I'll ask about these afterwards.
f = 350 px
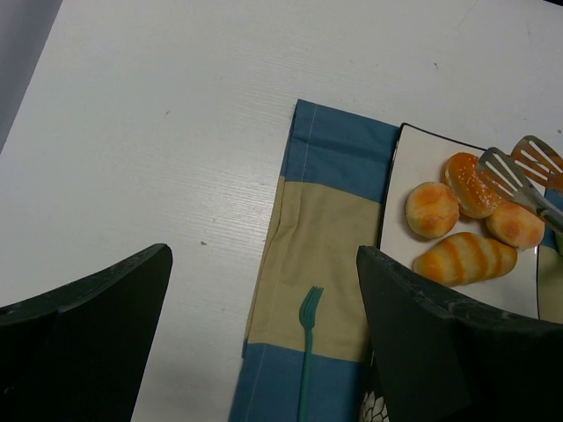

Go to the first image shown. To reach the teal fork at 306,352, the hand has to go right.
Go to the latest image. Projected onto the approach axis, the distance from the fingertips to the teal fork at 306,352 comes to 4.6 centimetres.
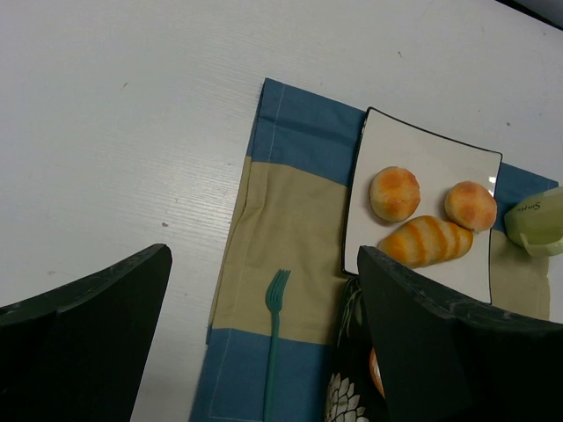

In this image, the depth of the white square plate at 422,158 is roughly 46.6 centimetres.
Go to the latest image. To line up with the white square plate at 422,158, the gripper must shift right.
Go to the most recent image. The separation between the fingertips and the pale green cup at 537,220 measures 44.8 centimetres.
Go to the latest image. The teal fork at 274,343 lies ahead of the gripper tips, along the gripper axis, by 5.1 centimetres.
